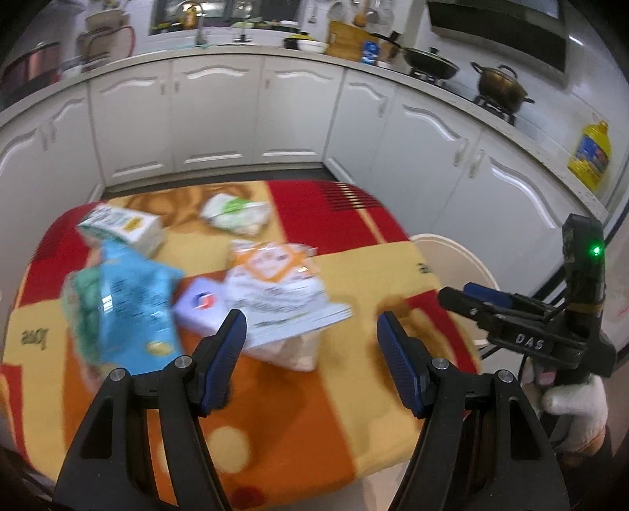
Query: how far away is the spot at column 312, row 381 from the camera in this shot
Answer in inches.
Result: about 7.2 in
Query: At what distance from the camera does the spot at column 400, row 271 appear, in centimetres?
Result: about 28.7 cm
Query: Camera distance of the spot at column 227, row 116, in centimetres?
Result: about 105.8 cm
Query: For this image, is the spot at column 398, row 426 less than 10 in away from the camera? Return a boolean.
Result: true
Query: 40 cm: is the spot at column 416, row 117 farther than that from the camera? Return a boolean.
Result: true
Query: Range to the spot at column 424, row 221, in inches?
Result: about 34.3 in
